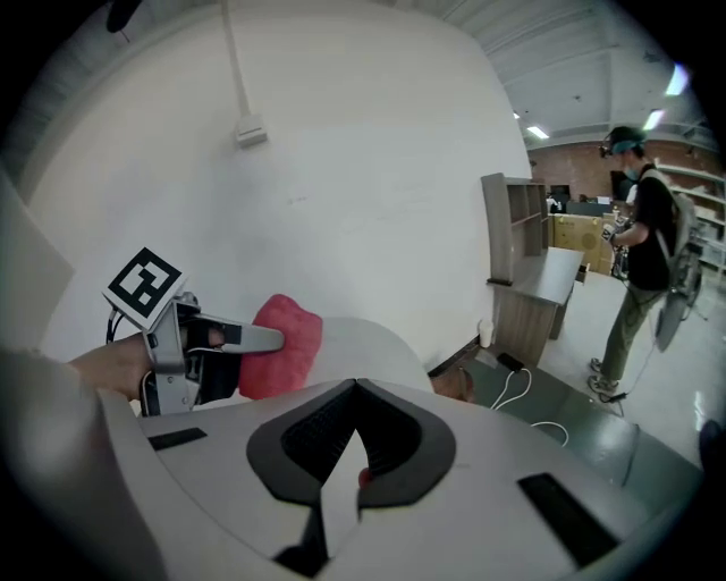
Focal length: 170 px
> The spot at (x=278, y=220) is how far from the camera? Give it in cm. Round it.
45 cm.
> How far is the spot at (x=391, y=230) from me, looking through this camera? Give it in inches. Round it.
23 in.
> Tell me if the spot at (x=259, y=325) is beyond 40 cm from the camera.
No.
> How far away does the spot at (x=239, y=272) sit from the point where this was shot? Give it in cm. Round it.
45 cm.
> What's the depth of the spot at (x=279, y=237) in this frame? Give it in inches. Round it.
18 in.
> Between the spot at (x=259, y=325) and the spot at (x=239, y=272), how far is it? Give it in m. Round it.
0.36 m.
